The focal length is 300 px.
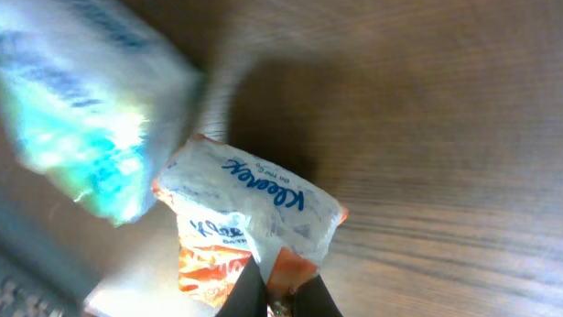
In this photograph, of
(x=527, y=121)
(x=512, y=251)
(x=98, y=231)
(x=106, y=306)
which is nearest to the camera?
(x=527, y=121)

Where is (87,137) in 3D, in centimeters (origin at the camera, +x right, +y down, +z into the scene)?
(-6.0, -0.6, 9.1)

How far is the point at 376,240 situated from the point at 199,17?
92mm

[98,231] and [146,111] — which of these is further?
[98,231]

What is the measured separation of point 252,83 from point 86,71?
0.043 meters

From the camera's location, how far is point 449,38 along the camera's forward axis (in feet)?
0.196

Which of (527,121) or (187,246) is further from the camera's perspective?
(187,246)

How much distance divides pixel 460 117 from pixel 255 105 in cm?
5.4

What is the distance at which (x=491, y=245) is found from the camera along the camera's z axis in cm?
8.8

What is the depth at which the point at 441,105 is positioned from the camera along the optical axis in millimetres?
69

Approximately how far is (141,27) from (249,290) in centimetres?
7.7

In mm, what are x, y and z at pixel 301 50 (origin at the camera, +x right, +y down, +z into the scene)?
(5, -27, 74)

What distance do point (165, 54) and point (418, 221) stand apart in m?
0.092

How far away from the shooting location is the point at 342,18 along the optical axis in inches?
2.59

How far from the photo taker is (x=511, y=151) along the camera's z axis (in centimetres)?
6.9

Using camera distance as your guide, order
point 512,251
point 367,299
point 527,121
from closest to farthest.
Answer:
point 527,121 < point 512,251 < point 367,299

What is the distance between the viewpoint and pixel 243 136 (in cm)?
10.1

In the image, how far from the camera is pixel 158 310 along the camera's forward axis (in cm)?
33.4

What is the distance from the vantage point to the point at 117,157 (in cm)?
9.4

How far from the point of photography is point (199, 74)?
9.2 centimetres

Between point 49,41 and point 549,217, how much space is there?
13.3cm

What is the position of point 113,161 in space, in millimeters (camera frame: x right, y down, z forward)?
(-55, 1, 96)
